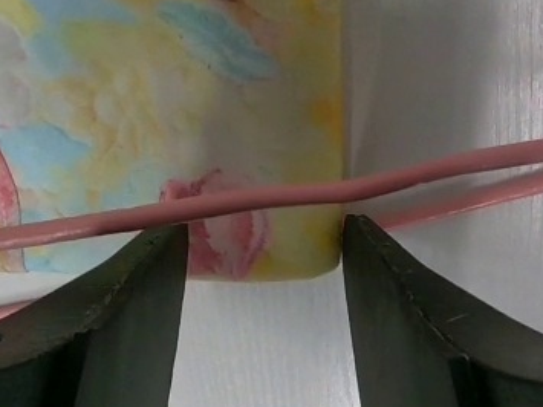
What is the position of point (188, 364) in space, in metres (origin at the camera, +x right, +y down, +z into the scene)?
(-0.027, 0.050, 0.191)

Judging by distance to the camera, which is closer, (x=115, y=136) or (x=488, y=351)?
(x=488, y=351)

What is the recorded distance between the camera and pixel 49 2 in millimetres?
140

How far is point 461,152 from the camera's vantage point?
0.144m

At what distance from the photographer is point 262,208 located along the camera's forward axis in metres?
0.150

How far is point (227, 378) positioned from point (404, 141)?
0.303ft

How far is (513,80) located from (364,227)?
0.048 m

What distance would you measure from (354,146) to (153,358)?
2.87 inches

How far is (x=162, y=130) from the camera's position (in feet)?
0.502

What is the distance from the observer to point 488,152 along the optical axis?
0.141 meters

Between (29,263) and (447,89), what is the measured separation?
0.410 feet

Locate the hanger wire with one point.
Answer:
(228, 202)

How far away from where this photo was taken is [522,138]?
144mm

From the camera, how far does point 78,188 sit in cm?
16.7

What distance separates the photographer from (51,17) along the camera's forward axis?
0.468 ft

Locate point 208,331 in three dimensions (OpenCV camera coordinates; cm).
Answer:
(-2.1, 3.8, 18.5)

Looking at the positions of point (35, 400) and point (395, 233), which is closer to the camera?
point (35, 400)

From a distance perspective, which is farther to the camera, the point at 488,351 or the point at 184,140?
the point at 184,140
